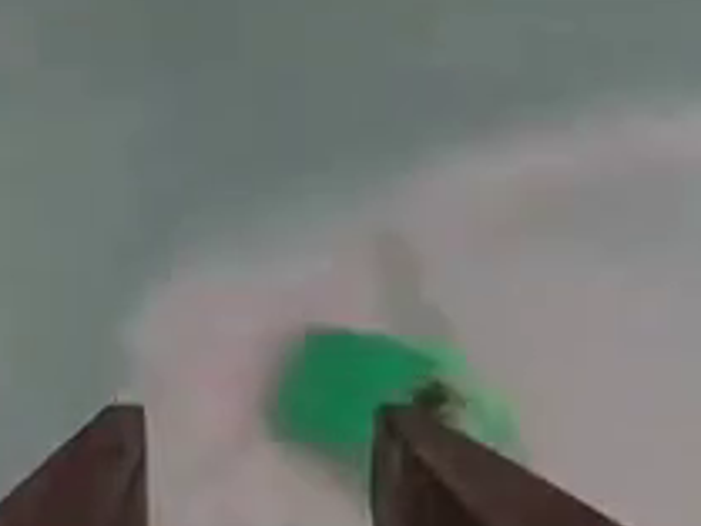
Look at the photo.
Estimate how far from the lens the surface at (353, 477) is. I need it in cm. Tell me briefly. Along the camera's viewing axis, the surface at (353, 477) is 20.1 cm out.
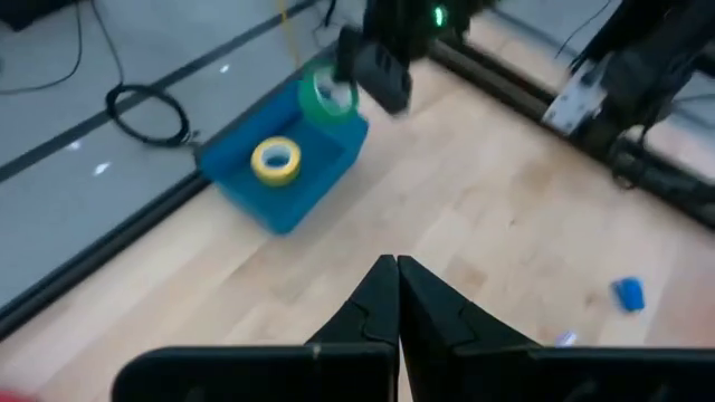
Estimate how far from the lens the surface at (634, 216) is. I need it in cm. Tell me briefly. Along the camera's viewing axis, the surface at (634, 216) is 51.8 cm out.
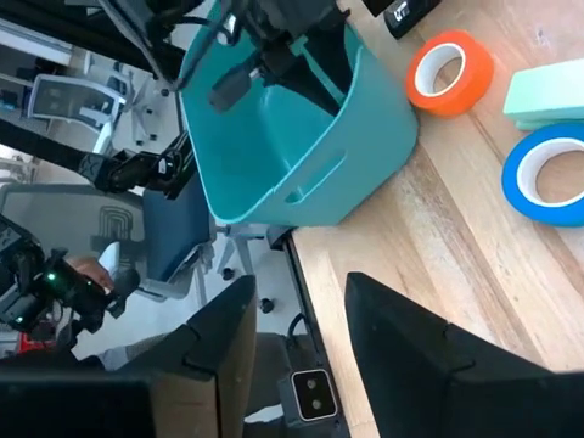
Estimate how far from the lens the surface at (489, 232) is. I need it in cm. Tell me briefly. Along the camera's viewing axis, the surface at (489, 232) is 29.8 cm out.
